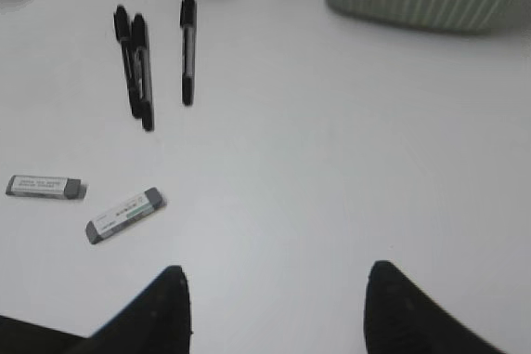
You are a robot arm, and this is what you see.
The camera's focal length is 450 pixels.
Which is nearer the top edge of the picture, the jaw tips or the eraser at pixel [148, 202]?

The eraser at pixel [148, 202].

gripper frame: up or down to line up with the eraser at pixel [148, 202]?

Down.

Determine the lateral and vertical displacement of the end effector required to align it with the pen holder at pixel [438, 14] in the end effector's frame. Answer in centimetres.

Right 14.8 centimetres, up 5.8 centimetres.

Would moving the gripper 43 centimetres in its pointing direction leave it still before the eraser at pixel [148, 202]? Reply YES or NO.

NO.

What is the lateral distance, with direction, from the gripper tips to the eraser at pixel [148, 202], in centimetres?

Left 9.8 centimetres.

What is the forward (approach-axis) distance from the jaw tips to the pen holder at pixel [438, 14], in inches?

13.4 inches.

